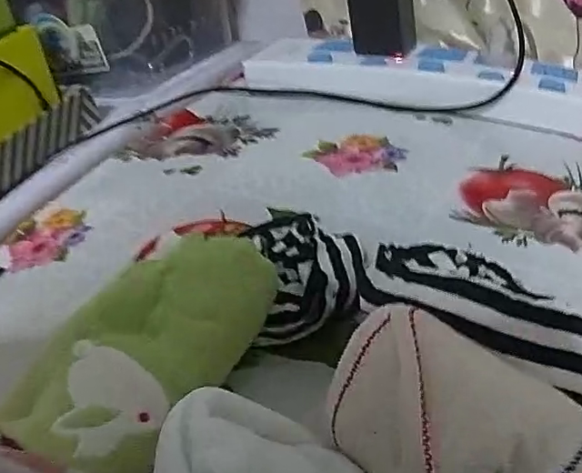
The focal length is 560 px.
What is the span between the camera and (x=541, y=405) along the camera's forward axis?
0.116 m

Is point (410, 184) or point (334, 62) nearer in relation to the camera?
point (410, 184)

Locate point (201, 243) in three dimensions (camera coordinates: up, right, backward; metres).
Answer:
(-0.002, -0.031, -0.197)

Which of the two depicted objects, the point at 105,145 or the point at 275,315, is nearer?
the point at 275,315

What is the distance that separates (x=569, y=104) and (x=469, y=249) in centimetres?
16.2

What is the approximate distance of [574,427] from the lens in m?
0.110

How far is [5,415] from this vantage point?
0.154 metres

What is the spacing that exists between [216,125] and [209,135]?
17 mm

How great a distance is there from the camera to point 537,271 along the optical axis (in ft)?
0.735

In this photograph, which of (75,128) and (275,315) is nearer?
(275,315)

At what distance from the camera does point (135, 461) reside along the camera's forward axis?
0.147 m

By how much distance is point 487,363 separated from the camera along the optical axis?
12.8 centimetres

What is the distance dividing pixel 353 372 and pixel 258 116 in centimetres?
28.0

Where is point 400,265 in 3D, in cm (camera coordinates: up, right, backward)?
(-0.8, 3.3, -16.8)

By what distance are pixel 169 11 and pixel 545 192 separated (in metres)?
0.381

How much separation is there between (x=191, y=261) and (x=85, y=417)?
6.6 cm

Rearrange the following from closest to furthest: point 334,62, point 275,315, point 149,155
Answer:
point 275,315
point 149,155
point 334,62

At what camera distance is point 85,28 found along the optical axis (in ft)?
1.524

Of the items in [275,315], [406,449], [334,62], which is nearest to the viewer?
[406,449]

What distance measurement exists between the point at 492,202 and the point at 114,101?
35.0 cm

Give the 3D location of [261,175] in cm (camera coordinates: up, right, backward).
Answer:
(3.5, -1.6, -31.4)

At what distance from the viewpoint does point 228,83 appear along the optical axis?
0.458m

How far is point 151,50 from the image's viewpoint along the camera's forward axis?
494 mm
